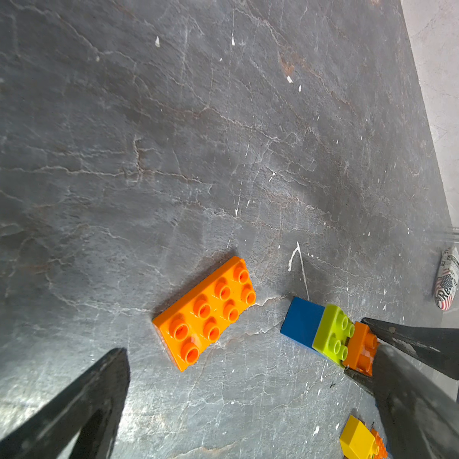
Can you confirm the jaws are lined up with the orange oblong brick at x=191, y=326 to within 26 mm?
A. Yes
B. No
B
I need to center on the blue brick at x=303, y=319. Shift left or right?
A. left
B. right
B
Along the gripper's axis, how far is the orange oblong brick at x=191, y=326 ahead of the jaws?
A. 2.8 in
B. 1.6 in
B
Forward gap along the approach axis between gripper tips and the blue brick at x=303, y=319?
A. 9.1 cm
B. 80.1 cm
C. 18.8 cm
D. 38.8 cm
A
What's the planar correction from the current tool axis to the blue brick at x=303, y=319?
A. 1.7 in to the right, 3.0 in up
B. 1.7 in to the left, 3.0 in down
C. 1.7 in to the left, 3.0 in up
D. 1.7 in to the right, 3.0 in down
D
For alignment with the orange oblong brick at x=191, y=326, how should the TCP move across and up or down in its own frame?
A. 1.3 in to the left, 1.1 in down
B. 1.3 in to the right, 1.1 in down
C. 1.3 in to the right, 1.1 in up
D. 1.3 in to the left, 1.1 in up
A
